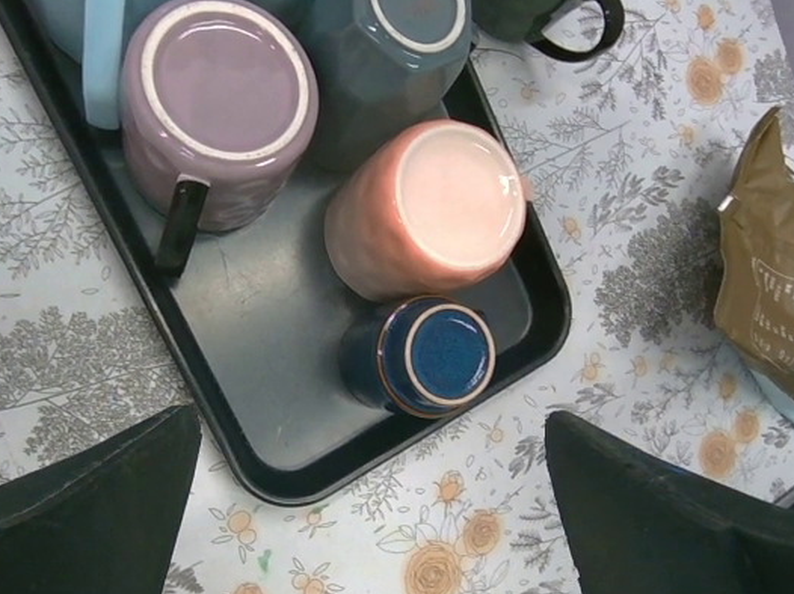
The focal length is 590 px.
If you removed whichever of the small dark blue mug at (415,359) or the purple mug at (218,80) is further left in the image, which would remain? the small dark blue mug
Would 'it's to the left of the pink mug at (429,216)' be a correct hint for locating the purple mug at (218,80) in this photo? yes
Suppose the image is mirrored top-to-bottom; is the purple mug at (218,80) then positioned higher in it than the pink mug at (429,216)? no
